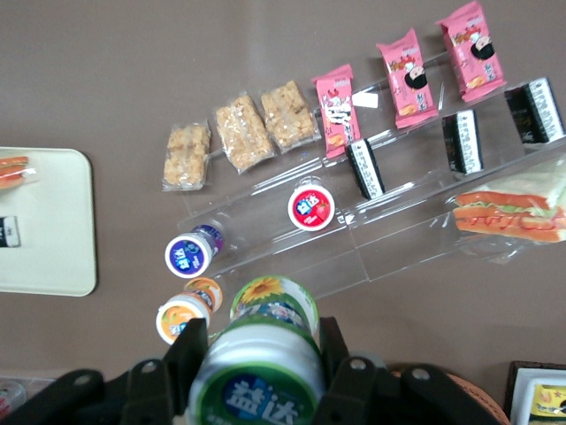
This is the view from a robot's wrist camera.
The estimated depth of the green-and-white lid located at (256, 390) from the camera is 5 inches.
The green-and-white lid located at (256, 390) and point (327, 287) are 19 inches apart.
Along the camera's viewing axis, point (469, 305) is 23 inches out.
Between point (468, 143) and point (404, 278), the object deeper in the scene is point (404, 278).
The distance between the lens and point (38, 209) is 24 inches.
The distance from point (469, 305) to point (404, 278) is 5 inches.
